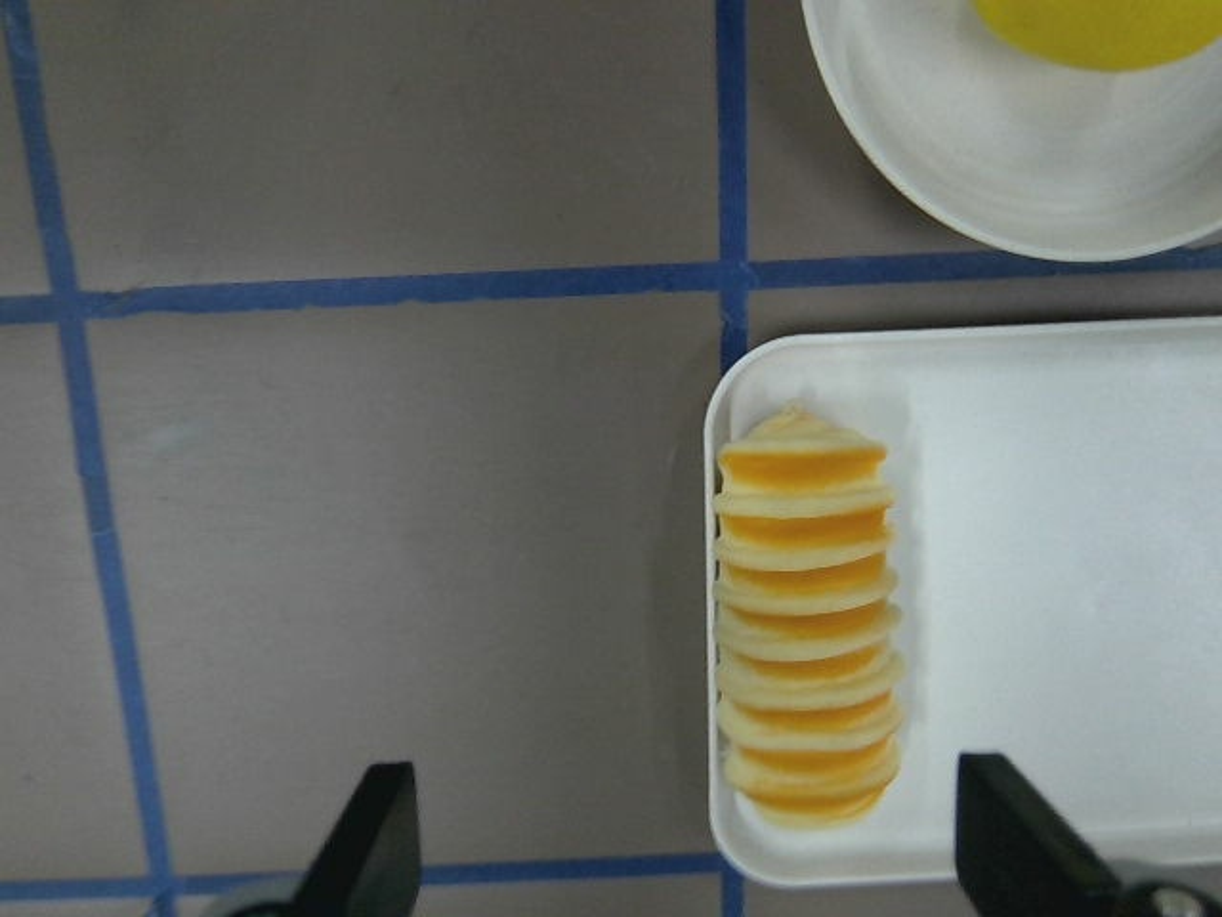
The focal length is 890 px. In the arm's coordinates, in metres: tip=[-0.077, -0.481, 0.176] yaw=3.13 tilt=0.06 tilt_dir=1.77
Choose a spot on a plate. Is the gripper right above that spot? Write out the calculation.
Plate: pixel (1054, 467)
Spot straight below the gripper: (640, 530)
Gap right in the picture ≈ 0.155 m
Gap up in the picture ≈ 0.021 m
Picture right, in the arm's axes = (cos(yaw), sin(yaw)) = (cos(3.13), sin(3.13)) = (-1.000, 0.012)
Picture up, in the arm's axes = (-sin(yaw), cos(yaw)) = (-0.012, -1.000)
Move = gap right × picture right + gap up × picture up = 0.155 × (-1.000, 0.012) + 0.021 × (-0.012, -1.000) = (-0.155, -0.019) m
Goal = tip + move = (-0.077, -0.481) + (-0.155, -0.019) = (-0.232, -0.500) m
Length of the move = √((-0.155)² + (-0.019)²) = 0.156 m
Lined up (within 0.02 m)? 0.156 ≥ 0.02, so no
